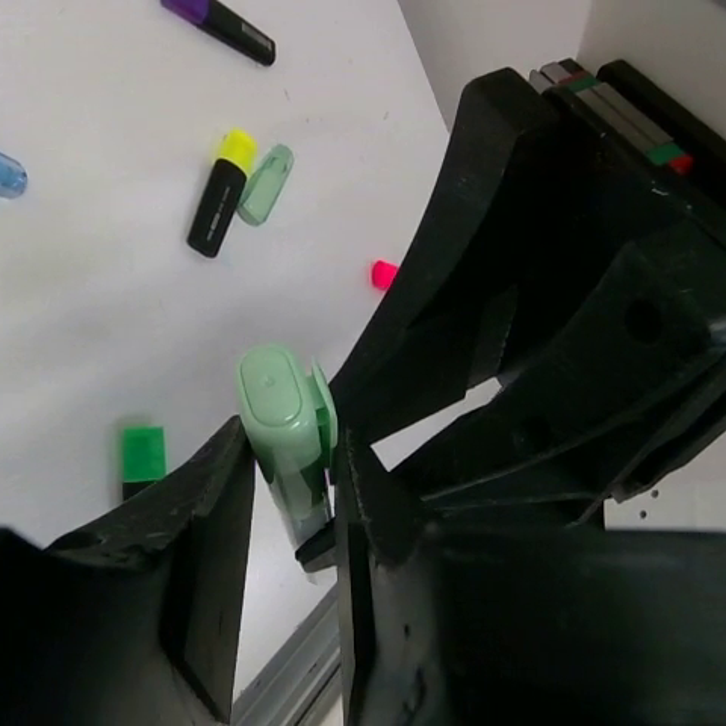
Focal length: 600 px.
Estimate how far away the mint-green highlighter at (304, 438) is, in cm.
12.7
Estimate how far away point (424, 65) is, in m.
0.758
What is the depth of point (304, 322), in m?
0.484
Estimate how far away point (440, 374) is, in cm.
16.8
